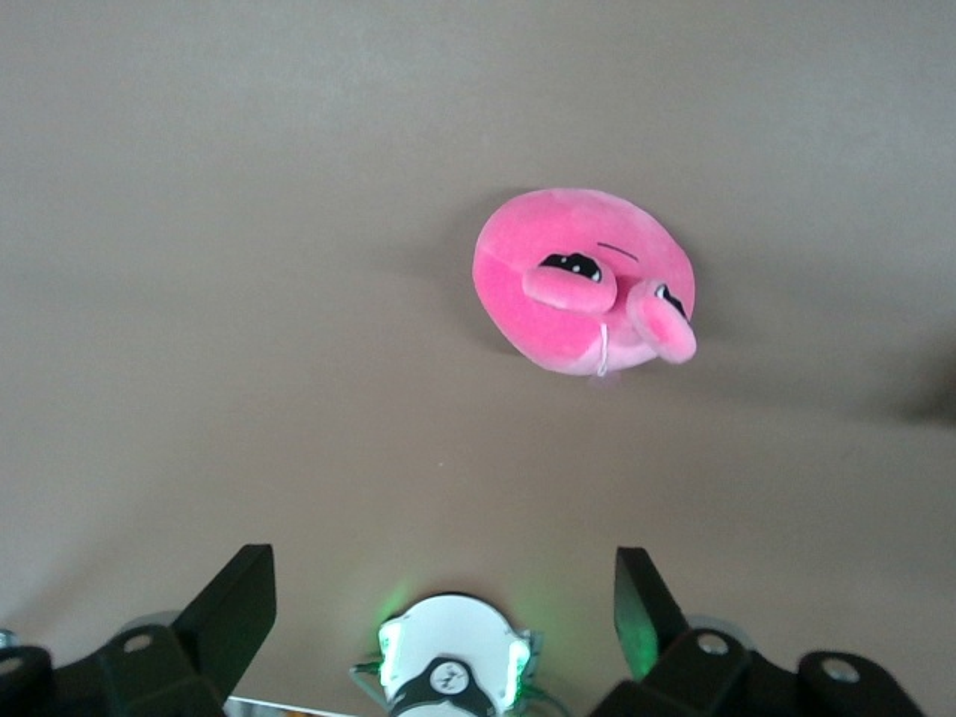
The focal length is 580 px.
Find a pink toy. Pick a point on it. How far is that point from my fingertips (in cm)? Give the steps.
Where the fingertips would meet: pixel (445, 583), depth ≈ 16.4 cm
Pink toy: pixel (583, 280), depth ≈ 37.2 cm
Forward = object depth − fingertip depth = 37.2 − 16.4 = 20.8 cm
Right of the fingertips ≈ 7.5 cm
Down from the fingertips ≈ -11.7 cm
Straight-line distance = √(forward² + right² + down²) = √(20.8² + 7.5² + (-11.7)²) = 25.0 cm
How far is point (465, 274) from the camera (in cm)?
55.6
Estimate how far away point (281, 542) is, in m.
0.685
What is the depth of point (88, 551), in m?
0.716
